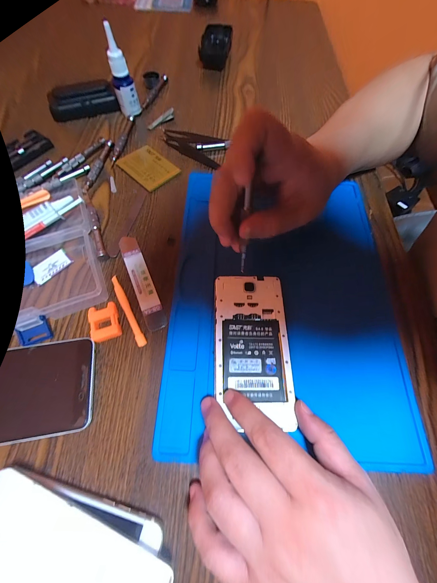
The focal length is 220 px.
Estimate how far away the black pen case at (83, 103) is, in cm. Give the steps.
Edges: (49, 107), (116, 95)
Actual span across the view ≈ 10.4 cm
Span in pixels = √((116 - 49)² + (107 - 95)²) = 68 px
Depth = focal length · actual span / span in pixels = 220 · 10.4 / 68 = 33.6 cm
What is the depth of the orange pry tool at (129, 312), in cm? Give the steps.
Edges: (113, 276), (143, 346)
Actual span across the view ≈ 7.8 cm
Span in pixels = √((143 - 113)² + (346 - 276)²) = 76 px
Depth = focal length · actual span / span in pixels = 220 · 7.8 / 76 = 22.6 cm
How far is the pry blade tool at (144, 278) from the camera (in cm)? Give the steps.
Edges: (124, 236), (159, 329)
Actual span across the view ≈ 10.8 cm
Span in pixels = √((159 - 124)² + (329 - 236)²) = 99 px
Depth = focal length · actual span / span in pixels = 220 · 10.8 / 99 = 24.0 cm
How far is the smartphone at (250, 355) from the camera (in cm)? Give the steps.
Edges: (226, 275), (241, 433)
Actual span across the view ≈ 15.1 cm
Span in pixels = √((241 - 226)² + (433 - 275)²) = 159 px
Depth = focal length · actual span / span in pixels = 220 · 15.1 / 159 = 20.9 cm
